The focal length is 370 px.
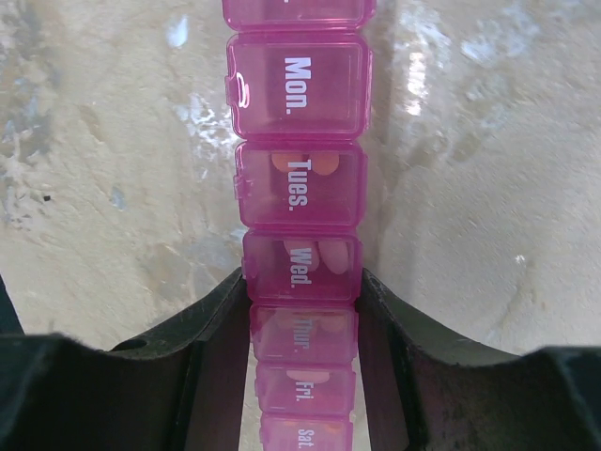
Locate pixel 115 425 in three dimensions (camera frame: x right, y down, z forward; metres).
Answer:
(-0.024, 0.024, 0.045)

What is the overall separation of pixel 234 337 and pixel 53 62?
12.1 cm

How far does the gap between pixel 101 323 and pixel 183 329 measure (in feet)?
0.400

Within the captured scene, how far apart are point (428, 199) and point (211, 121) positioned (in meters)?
0.084

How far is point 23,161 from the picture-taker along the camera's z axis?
15.1 cm

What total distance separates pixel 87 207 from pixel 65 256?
0.030 meters

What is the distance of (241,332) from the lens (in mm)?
113

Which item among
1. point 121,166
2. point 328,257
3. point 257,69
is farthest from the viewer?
point 121,166

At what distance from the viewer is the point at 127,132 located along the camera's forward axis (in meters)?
0.140

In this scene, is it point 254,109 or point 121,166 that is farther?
point 121,166

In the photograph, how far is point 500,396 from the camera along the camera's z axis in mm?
45

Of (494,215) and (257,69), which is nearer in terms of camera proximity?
(257,69)

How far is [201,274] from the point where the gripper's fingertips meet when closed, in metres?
0.047

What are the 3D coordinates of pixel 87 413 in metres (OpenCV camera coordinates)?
(-0.024, 0.020, 0.039)

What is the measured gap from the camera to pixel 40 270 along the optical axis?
0.172 meters

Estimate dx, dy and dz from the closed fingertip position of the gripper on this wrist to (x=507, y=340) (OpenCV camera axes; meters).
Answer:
(0.086, 0.028, 0.005)

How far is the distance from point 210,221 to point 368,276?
0.067m

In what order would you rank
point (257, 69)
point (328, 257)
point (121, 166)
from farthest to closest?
point (121, 166) > point (328, 257) > point (257, 69)

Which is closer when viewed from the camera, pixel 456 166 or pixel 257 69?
pixel 257 69

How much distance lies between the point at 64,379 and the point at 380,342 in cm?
7.6

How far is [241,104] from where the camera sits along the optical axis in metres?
0.106

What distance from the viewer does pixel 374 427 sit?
0.346 feet

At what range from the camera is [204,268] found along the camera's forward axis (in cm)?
16.0

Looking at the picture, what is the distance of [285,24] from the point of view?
0.327ft

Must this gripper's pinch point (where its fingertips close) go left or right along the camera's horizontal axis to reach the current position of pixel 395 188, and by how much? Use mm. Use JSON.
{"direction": "right", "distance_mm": 34}

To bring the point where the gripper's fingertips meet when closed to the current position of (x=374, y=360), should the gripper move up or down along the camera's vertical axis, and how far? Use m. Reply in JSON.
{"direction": "down", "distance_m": 0.019}

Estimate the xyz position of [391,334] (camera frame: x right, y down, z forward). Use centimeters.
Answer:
(2.0, 2.4, 8.7)
